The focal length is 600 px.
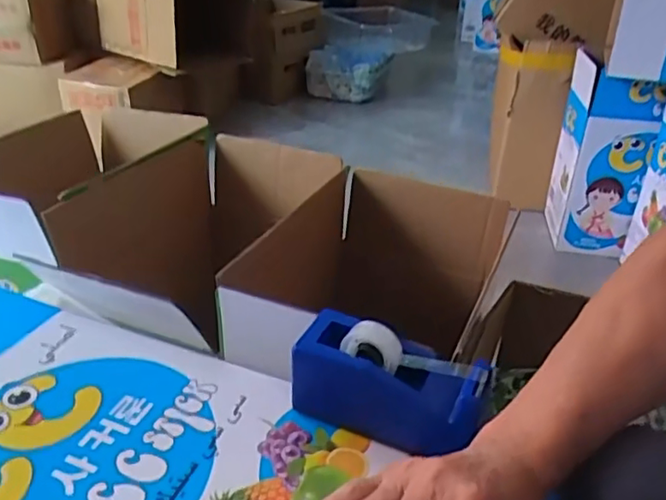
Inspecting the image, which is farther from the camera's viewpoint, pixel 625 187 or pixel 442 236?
pixel 625 187

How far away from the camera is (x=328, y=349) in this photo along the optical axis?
0.460 m

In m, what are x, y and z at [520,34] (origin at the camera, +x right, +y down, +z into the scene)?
(0.627, -0.719, 2.008)

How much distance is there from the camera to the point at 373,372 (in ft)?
1.495

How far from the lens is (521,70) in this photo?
6.210 ft

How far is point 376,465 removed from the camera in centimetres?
45.3

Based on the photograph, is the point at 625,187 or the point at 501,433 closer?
the point at 501,433

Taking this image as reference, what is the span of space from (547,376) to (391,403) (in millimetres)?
120

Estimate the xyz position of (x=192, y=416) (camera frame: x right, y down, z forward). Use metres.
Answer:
(-0.115, 0.136, 0.490)

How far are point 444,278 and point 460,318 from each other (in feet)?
0.238

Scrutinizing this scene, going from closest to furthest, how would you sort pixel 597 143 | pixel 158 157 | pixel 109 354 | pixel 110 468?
pixel 110 468, pixel 109 354, pixel 158 157, pixel 597 143

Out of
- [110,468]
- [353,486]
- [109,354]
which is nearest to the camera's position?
[353,486]

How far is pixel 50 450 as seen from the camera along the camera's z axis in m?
0.457

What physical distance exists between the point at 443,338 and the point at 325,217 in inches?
11.20

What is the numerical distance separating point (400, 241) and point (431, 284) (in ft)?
0.282

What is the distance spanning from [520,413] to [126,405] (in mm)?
313

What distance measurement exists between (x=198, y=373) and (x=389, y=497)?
253 mm

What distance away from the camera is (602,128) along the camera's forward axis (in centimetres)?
158.8

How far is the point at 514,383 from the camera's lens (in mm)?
816

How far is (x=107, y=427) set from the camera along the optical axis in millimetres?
477

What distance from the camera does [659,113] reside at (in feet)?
5.110

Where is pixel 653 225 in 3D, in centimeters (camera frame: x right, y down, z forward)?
(80.4, -6.1, 150.9)

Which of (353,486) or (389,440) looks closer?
(353,486)
